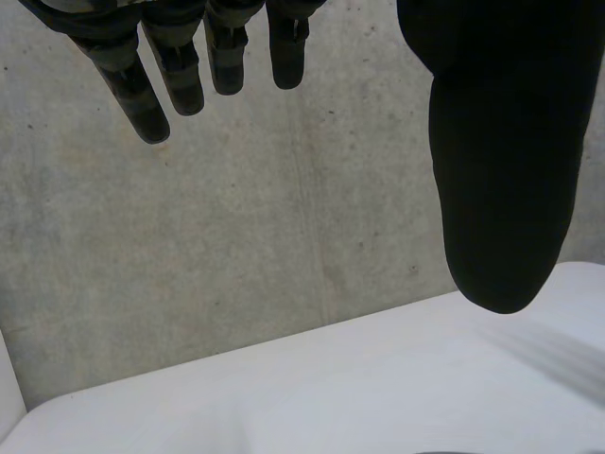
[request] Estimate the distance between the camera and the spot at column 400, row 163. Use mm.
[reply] ~773 millimetres
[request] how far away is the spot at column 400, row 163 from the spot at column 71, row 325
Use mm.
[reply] ~701 millimetres
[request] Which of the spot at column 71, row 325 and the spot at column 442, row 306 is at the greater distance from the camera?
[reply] the spot at column 442, row 306
